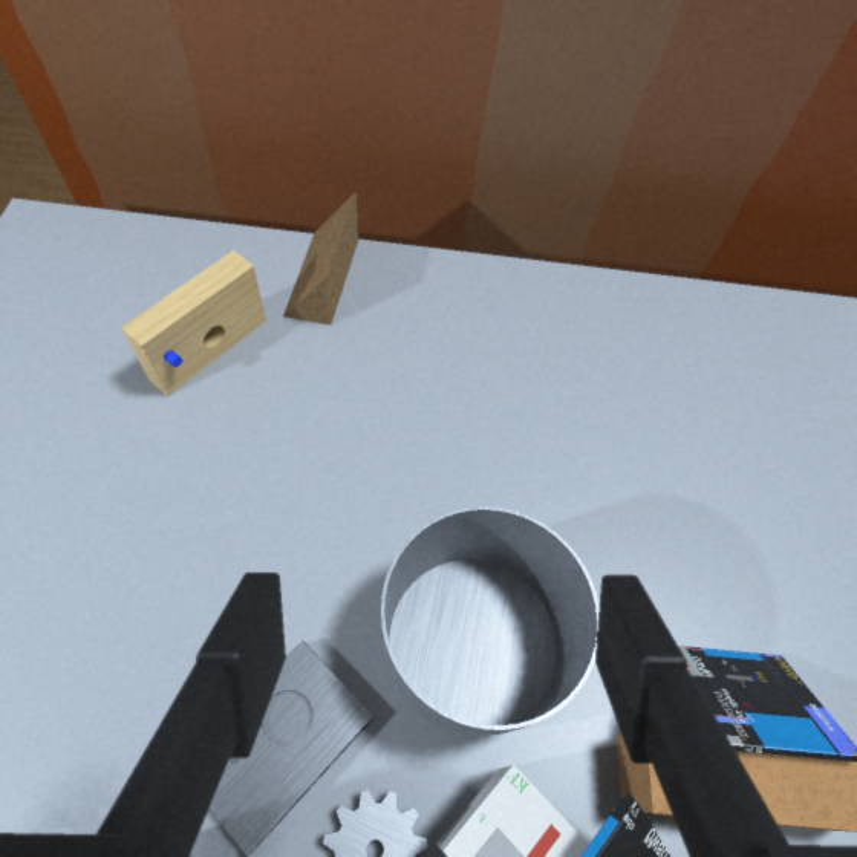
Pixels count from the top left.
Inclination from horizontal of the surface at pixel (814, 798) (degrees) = 0
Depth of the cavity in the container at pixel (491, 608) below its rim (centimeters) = 7.2
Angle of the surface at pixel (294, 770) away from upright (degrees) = 90
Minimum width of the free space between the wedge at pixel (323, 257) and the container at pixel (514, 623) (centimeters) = 20.1
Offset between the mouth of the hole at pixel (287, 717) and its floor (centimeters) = 0.4
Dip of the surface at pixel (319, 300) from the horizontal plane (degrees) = 90
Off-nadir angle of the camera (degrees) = 30
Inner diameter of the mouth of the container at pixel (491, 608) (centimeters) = 10.4
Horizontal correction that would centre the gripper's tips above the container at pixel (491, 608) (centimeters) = 6.5
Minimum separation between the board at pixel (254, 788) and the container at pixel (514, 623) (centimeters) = 1.9
